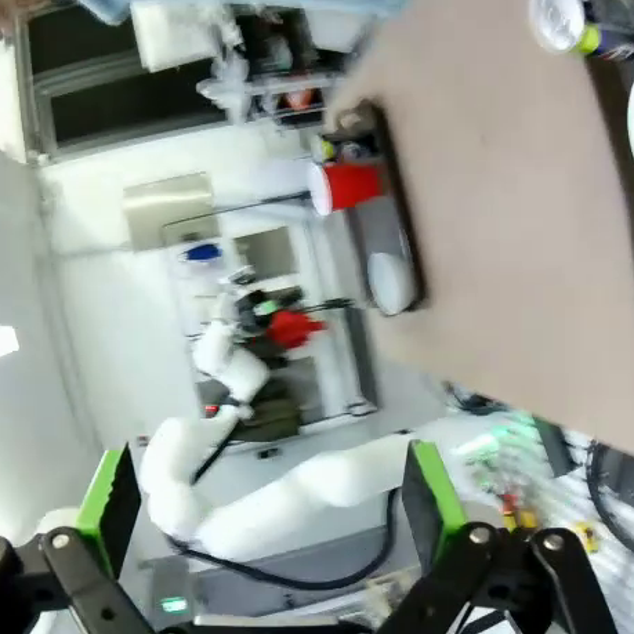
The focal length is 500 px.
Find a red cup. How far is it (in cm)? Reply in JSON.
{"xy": [340, 185], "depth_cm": 87.7}
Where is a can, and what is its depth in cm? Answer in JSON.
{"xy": [604, 24], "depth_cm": 22.1}
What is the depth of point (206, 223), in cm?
413.6
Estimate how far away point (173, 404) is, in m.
4.34
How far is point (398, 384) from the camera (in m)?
3.76
